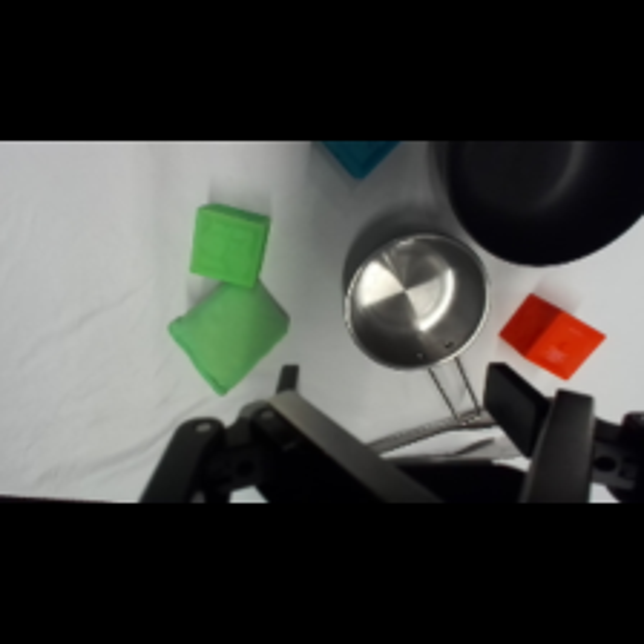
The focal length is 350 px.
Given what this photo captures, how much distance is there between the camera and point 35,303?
357 mm

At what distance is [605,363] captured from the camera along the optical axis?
39.1 cm

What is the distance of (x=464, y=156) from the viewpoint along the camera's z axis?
1.021ft

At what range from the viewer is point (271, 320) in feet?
1.143

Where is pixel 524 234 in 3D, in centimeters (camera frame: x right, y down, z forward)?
(18.6, -8.5, 32.2)

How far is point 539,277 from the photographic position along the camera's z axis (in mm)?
355

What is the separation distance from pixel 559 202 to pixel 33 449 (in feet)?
2.091

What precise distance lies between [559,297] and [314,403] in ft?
0.938

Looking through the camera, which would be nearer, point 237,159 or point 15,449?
point 237,159

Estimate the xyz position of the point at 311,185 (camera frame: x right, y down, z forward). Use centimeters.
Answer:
(-1.0, -13.1, 32.2)

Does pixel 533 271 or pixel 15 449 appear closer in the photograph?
pixel 533 271

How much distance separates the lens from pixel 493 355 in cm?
38.6

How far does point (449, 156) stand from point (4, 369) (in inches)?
19.80

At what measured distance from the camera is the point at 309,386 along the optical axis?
397 millimetres

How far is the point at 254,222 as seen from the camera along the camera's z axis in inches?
11.26

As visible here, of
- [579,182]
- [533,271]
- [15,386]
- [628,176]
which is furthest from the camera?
[15,386]

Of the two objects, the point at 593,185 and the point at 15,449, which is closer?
the point at 593,185

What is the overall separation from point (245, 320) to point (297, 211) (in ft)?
0.378

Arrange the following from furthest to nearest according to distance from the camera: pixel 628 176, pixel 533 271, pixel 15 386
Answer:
pixel 15 386 > pixel 533 271 > pixel 628 176

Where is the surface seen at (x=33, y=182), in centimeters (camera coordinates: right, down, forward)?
(-26.4, -13.1, 31.6)

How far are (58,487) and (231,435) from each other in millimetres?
491

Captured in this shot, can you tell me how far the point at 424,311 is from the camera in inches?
14.42

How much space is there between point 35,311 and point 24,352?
5.3 cm
